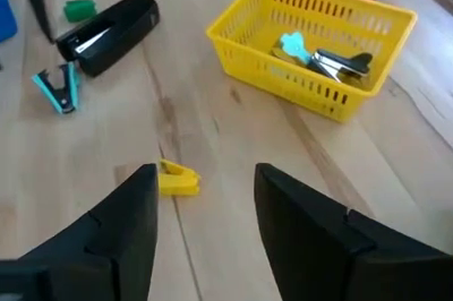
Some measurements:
1. How far must you still advance to be level with the remover near x=58, y=89 (mm)? Leave out the unit.
265
2. How far is the small green tape roll near x=79, y=7 from the end effector fingertips (mm)? Leave out the unit.
403
3. Which way, and how far, should the hand shift sideways to be centered on the black stapler near x=111, y=31 (mm)?
85 left
